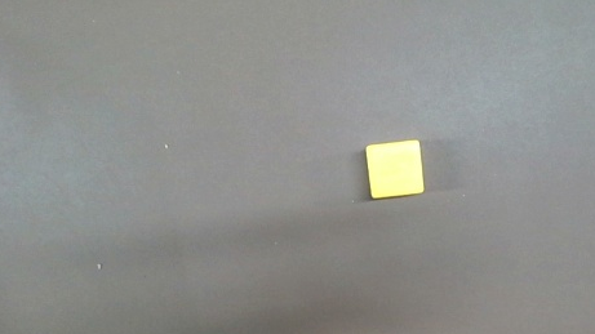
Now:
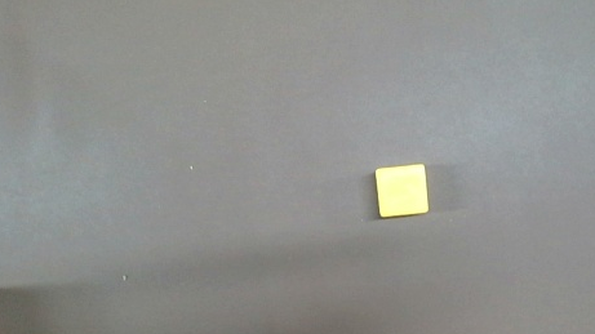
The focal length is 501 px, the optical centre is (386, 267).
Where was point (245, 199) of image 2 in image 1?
[226, 180]
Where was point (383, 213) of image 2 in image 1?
[376, 194]
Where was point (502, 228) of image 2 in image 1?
[504, 209]
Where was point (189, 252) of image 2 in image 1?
[167, 237]
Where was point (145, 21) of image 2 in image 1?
out of view
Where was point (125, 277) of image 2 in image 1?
[100, 266]
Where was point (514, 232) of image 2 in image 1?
[516, 213]
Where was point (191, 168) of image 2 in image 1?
[166, 146]
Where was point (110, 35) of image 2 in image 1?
out of view
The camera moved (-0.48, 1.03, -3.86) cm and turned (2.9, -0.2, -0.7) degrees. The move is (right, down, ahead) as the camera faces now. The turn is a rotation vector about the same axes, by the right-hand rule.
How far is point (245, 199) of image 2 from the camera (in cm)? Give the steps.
In image 1: (226, 180)
Lens distortion: small
Without the rotation = (226, 180) rotated by (-2.9, 0.2, 0.7) degrees = (230, 204)
Disparity in x = 230 − 245 = -15 px
Pixels from centre = 230 − 386 = -156 px
Depth = (focal length × move right − pixels from centre × move ahead) / disparity = (501 × (-0.48) − (-156) × (-3.86)) / (-15) = (-240.48 − 602.16) / (-15) = -842.64 / (-15) = 56.2 cm
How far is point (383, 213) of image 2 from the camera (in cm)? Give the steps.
In image 1: (376, 194)
Lens distortion: small
Without the rotation = (376, 194) rotated by (-2.9, 0.2, 0.7) degrees = (379, 220)
Disparity in y = 220 − 213 = 7 px, too small to triangulate
Depth ≈ 52.2 cm
